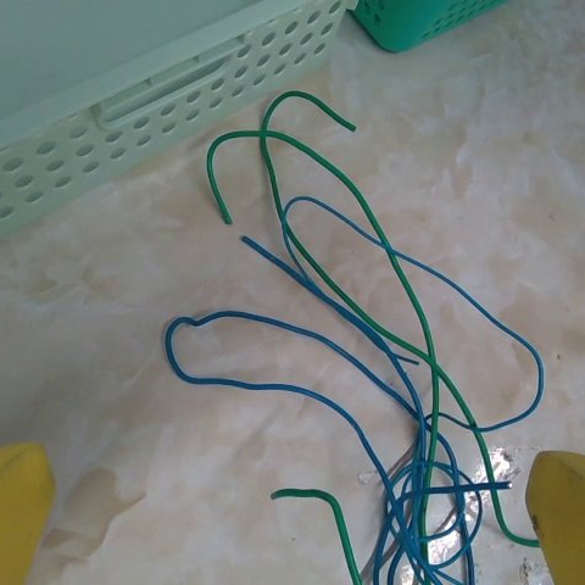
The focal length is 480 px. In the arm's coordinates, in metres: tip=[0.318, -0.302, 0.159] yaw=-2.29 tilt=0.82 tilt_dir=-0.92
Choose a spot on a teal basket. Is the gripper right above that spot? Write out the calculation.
Teal basket: pixel (399, 24)
Where the gripper would land: (229, 468)
Offset right in the picture ≈ 0.089 m
Offset up in the picture ≈ 0.253 m
Picture right, in the arm's axes = (cos(yaw), sin(yaw)) = (cos(-2.29), sin(-2.29)) = (-0.659, -0.752)
Picture up, in the arm's axes = (-sin(yaw), cos(yaw)) = (0.752, -0.659)
Move = offset right × picture right + offset up × picture up = 0.089 × (-0.659, -0.752) + 0.253 × (0.752, -0.659) = (0.132, -0.234) m
New position = tip + move = (0.318, -0.302) + (0.132, -0.234) = (0.450, -0.536) m
Distance to move = √(0.132² + (-0.234)²) = 0.269 m
Lined up (within 0.02 m)? 0.269 ≥ 0.02, so no
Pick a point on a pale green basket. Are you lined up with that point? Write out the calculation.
Pale green basket: pixel (109, 82)
Where the gripper would land: (229, 468)
Offset right in the picture ≈ -0.059 m
Offset up in the picture ≈ 0.139 m
Picture right, in the arm's axes = (cos(yaw), sin(yaw)) = (cos(-2.29), sin(-2.29)) = (-0.659, -0.752)
Picture up, in the arm's axes = (-sin(yaw), cos(yaw)) = (0.752, -0.659)
Move = offset right × picture right + offset up × picture up = -0.059 × (-0.659, -0.752) + 0.139 × (0.752, -0.659) = (0.143, -0.047) m
New position = tip + move = (0.318, -0.302) + (0.143, -0.047) = (0.461, -0.349) m
Distance to move = √(0.143² + (-0.047)²) = 0.151 m
Lined up (within 0.02 m)? 0.151 ≥ 0.02, so no
